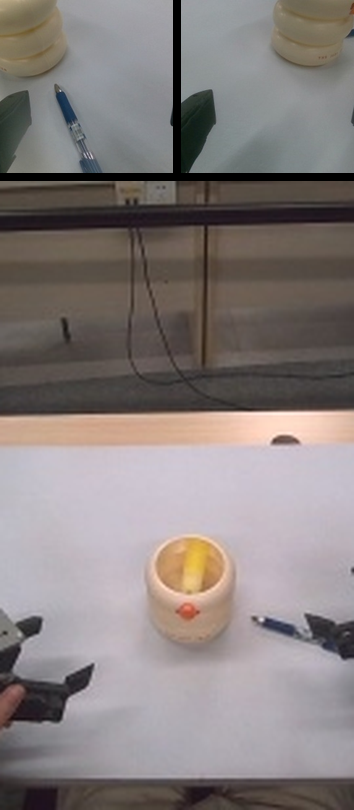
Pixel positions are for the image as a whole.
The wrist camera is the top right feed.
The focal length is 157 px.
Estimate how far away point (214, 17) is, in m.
0.293
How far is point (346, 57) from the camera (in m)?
0.236
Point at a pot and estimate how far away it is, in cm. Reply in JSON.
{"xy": [312, 30], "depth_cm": 17.1}
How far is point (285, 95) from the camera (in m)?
0.180
